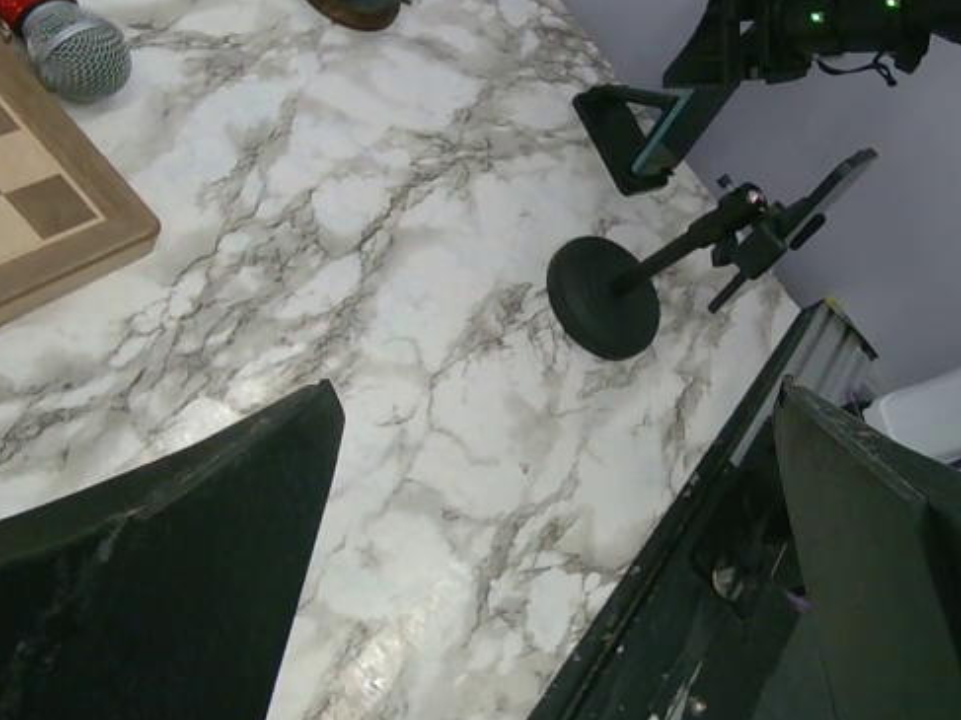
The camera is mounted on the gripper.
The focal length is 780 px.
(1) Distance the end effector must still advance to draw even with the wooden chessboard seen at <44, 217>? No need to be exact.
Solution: 21 centimeters.
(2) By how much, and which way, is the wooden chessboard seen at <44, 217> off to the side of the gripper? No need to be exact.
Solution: 28 centimeters left.
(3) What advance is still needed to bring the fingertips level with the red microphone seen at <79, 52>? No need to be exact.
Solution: 31 centimeters.
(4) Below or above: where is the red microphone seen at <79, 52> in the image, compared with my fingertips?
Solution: Above.
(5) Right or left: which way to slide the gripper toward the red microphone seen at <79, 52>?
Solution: Left.
